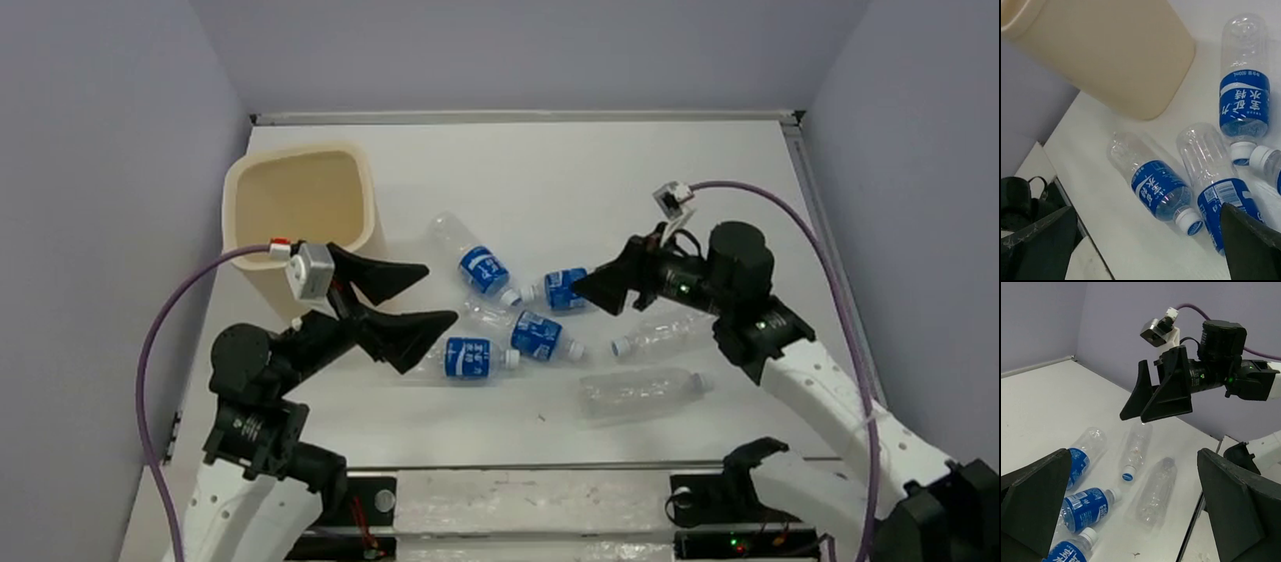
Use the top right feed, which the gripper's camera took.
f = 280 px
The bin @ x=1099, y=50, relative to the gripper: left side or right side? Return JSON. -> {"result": "left"}
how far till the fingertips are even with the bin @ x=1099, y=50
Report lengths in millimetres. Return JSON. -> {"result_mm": 295}
